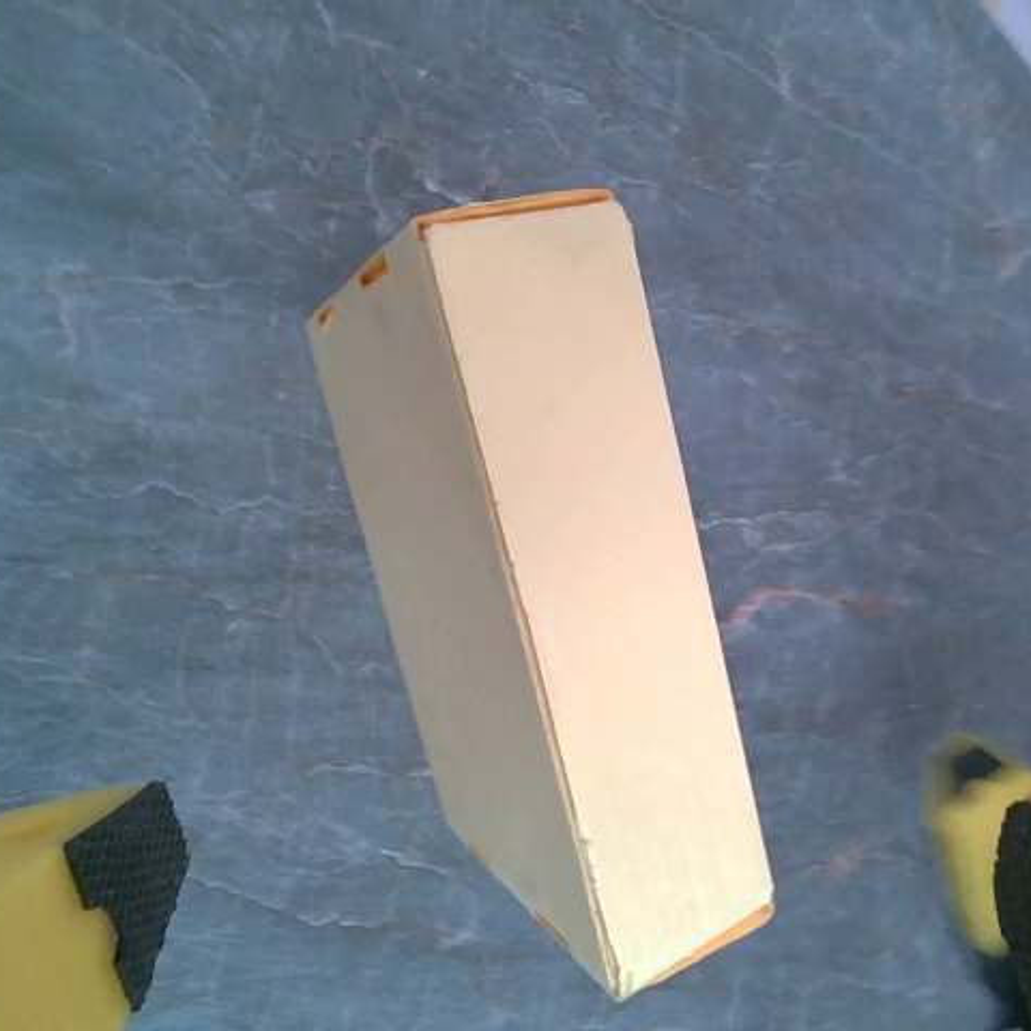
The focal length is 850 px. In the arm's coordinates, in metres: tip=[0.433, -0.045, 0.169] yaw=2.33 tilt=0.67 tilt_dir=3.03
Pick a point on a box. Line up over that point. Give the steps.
Box: pixel (548, 583)
Where the gripper would land: (295, 632)
Offset right in the picture ≈ 0.024 m
Offset up in the picture ≈ 0.021 m
Picture right, in the arm's axes = (cos(yaw), sin(yaw)) = (cos(2.33), sin(2.33)) = (-0.688, 0.725)
Picture up, in the arm's axes = (-sin(yaw), cos(yaw)) = (-0.725, -0.688)
Move = offset right × picture right + offset up × picture up = 0.024 × (-0.688, 0.725) + 0.021 × (-0.725, -0.688) = (-0.032, 0.003) m
New position = tip + move = (0.433, -0.045) + (-0.032, 0.003) = (0.401, -0.042) m
Length of the move = √((-0.032)² + 0.003²) = 0.032 m
Lined up before moving (within 0.02 m)? 0.032 ≥ 0.02, so no
